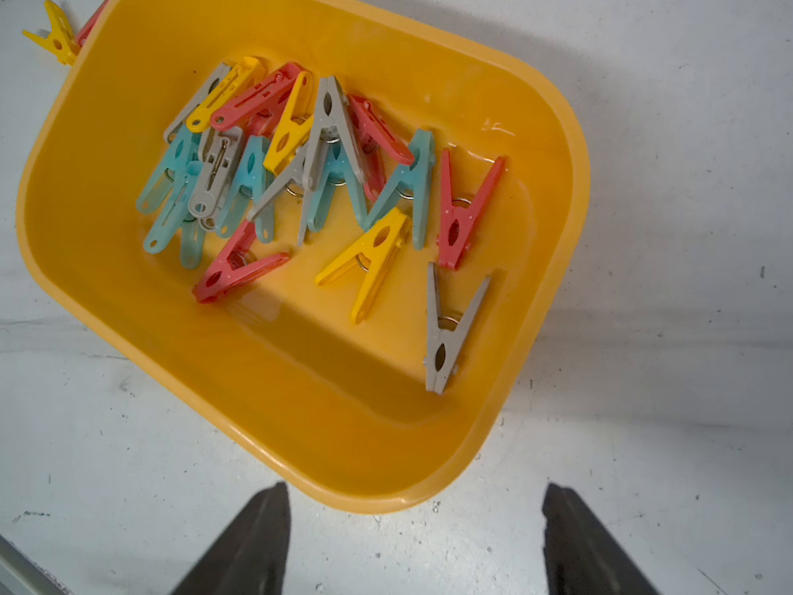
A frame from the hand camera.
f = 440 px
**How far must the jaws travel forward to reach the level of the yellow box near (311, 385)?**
11.1 cm along the approach axis.

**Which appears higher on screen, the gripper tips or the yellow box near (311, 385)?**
In the picture, the yellow box near (311, 385) appears higher than the gripper tips.

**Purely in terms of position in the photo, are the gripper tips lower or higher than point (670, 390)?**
In the photo, the gripper tips appear lower than point (670, 390).

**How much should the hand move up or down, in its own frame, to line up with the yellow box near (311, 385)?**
It's 6.5 cm down.

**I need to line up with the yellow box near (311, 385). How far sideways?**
For the yellow box near (311, 385): 5.6 cm left.

